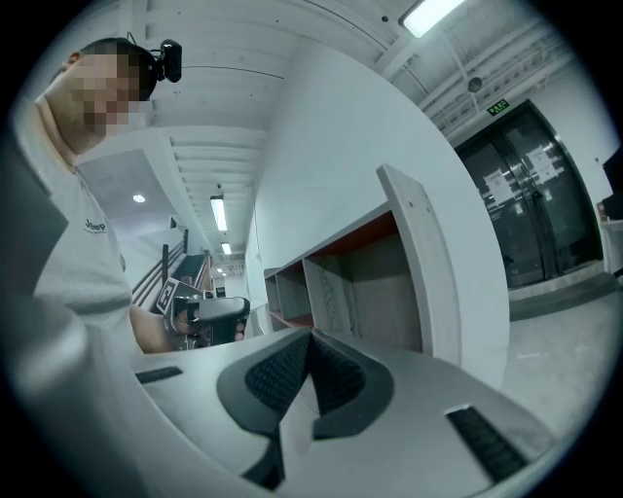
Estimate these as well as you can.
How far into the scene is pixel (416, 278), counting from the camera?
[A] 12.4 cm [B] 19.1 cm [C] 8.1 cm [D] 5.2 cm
[A] 12.4 cm
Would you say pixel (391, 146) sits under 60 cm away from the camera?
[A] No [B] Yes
[B] Yes
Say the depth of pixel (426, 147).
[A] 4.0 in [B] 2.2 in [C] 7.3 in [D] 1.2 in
[C] 7.3 in
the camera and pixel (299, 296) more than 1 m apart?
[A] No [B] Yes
[A] No
